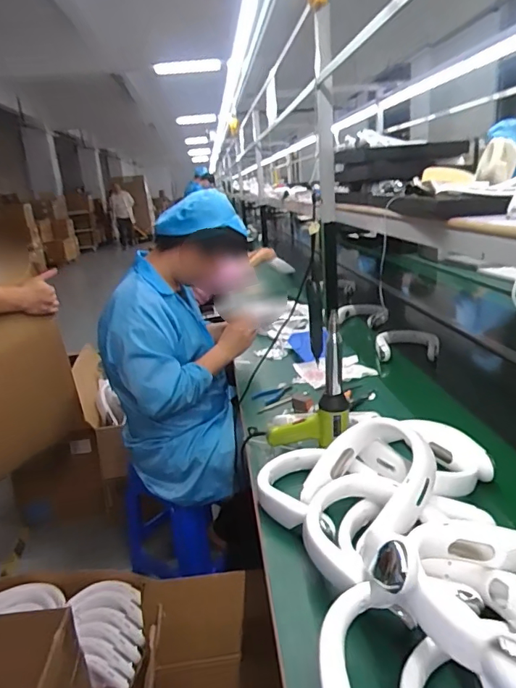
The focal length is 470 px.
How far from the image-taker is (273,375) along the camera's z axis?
1.500 metres

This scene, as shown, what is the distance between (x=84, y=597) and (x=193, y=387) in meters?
0.591

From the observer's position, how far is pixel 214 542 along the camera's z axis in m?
1.580

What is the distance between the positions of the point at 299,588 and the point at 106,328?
2.359ft

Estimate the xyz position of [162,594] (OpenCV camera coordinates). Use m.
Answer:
(-0.189, 0.496, 0.935)

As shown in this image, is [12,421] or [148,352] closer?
[148,352]

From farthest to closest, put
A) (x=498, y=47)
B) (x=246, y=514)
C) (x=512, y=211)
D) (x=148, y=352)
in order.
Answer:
1. (x=498, y=47)
2. (x=246, y=514)
3. (x=148, y=352)
4. (x=512, y=211)

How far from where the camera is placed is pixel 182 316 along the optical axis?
124.9cm

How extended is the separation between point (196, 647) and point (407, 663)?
58.9 centimetres

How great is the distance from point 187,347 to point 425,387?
0.693 m

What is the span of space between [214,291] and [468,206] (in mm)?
1447

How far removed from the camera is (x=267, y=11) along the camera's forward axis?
1463mm

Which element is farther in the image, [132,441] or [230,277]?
[230,277]

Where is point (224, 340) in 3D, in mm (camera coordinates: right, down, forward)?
(-95, -11, 1333)

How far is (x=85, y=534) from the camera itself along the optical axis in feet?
5.603

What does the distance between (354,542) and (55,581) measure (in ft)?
3.006

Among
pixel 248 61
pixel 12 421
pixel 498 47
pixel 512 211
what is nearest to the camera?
pixel 512 211

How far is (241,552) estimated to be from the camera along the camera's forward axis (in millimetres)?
1569

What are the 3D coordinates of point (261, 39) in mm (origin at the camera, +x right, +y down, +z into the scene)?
(14, -1091, 1692)

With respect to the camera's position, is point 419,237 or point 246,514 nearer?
point 419,237

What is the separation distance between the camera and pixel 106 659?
3.400 feet

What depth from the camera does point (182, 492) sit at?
1.327m

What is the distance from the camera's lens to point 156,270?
1236 mm
